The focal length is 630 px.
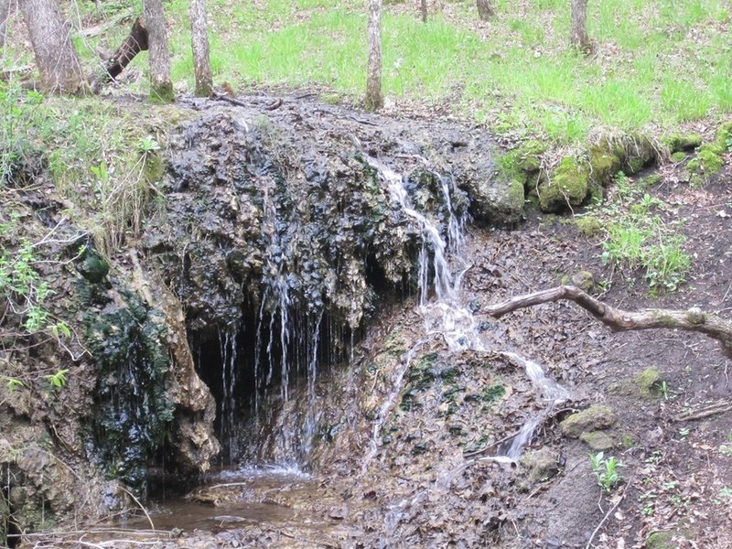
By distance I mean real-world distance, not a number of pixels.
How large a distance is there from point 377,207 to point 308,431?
8.93 ft

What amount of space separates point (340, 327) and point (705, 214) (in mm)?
4902

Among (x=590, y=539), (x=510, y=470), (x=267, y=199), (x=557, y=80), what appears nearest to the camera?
(x=590, y=539)

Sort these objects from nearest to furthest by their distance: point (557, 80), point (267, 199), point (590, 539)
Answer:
point (590, 539) < point (267, 199) < point (557, 80)

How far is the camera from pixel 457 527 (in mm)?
4801

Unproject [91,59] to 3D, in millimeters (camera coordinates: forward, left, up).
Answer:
(8453, 3706, 2914)

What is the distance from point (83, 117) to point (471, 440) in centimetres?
501

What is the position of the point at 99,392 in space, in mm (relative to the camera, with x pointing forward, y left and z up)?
(5266, 2247, -990)

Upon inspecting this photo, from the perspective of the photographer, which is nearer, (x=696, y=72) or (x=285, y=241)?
(x=285, y=241)

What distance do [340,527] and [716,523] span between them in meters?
2.71

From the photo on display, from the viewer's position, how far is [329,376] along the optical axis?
285 inches

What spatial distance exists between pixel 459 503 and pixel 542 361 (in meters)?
2.16

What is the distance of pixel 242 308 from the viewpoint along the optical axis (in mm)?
6648

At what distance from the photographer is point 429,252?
780 cm

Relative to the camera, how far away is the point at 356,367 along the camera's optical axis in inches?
283

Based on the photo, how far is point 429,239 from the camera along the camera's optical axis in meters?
7.81

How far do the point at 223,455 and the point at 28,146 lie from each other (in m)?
3.71

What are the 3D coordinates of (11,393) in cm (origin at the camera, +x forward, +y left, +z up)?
(473, 268, -90)

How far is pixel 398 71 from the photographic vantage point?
11852 millimetres

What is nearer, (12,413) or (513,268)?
(12,413)

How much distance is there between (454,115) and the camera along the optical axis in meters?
10.0

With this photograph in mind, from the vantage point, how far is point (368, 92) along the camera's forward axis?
34.2 feet
